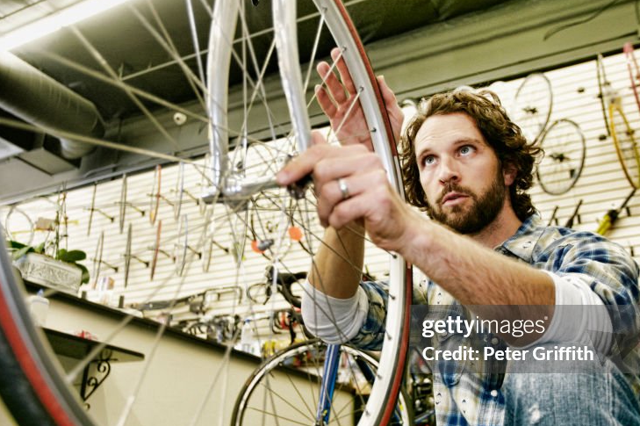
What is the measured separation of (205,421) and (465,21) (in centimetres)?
414

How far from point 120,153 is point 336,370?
5.71m

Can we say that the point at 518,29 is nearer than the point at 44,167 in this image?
Yes

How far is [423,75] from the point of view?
502cm

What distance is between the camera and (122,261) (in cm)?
604

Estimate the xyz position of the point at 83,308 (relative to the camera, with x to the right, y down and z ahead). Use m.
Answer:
(-1.24, 0.50, 2.69)

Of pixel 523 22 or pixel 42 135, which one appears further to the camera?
pixel 42 135

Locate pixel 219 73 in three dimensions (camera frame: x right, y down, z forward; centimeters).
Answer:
(-18, -25, 94)

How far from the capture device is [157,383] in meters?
2.93

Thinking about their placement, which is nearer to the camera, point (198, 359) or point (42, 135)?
point (198, 359)

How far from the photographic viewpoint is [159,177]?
5.67 m

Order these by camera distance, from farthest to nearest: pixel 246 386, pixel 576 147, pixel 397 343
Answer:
pixel 576 147 → pixel 246 386 → pixel 397 343

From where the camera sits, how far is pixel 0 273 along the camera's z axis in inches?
19.6

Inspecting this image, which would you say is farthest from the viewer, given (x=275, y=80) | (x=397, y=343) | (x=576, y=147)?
(x=275, y=80)

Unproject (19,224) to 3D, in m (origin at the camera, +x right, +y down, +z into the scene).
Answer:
(-3.89, 0.15, 6.71)

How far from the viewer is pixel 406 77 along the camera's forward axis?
509 centimetres

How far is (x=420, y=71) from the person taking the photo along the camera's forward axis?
199 inches

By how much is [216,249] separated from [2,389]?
5.33 metres

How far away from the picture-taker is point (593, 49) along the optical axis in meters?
4.49

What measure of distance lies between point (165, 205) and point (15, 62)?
2019mm

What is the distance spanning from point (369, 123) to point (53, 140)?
6239 millimetres

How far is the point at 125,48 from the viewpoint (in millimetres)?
5414

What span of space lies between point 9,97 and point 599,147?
530cm
